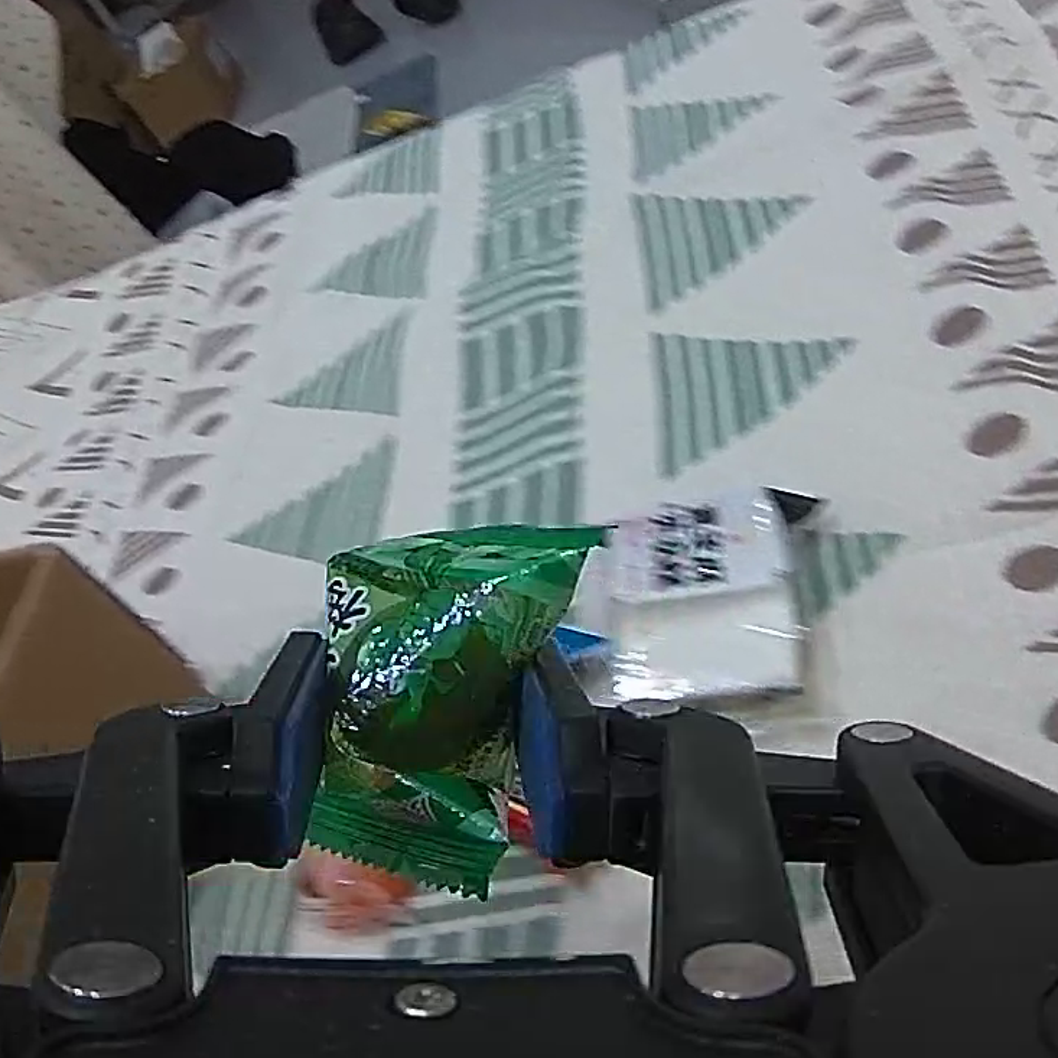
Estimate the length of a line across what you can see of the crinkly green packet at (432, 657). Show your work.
Physical size ≈ 4.6 cm
Edge pixels: (369, 864), (471, 530)
Size in the image = √((471 − 369)² + (864 − 530)²) = 349 px
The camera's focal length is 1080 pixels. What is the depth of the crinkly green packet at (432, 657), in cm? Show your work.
Depth = focal length × physical size ÷ size in the image = 1080 × 4.6 ÷ 349 = 14.2 cm
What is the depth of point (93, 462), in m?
0.56
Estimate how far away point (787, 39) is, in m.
0.47
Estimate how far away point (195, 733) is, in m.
0.10
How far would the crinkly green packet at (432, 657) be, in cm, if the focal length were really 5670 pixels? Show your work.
Depth = focal length × physical size ÷ size in the image = 5670 × 4.6 ÷ 349 = 74.7 cm
